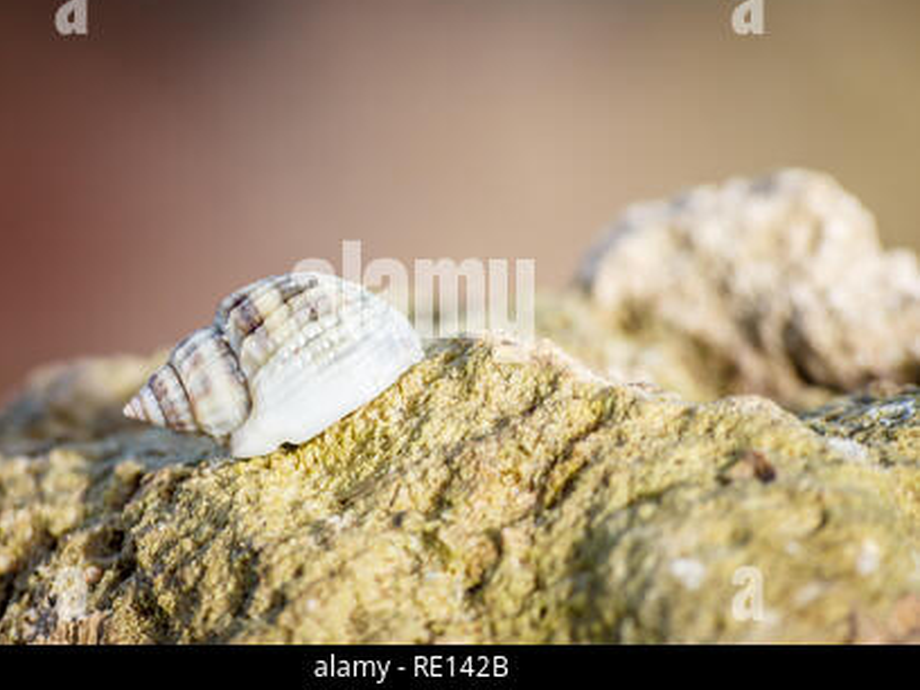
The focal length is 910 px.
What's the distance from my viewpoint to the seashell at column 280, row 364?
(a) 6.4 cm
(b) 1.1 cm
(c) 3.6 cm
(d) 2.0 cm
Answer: a
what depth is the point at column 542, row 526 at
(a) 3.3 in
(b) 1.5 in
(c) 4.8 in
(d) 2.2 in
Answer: d
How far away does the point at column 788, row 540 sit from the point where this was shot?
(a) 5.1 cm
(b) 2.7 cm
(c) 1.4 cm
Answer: a
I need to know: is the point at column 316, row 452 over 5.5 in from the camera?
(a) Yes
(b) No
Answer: b
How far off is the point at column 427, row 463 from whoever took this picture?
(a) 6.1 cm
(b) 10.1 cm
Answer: a
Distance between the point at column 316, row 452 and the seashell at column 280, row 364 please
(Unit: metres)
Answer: 0.007 m
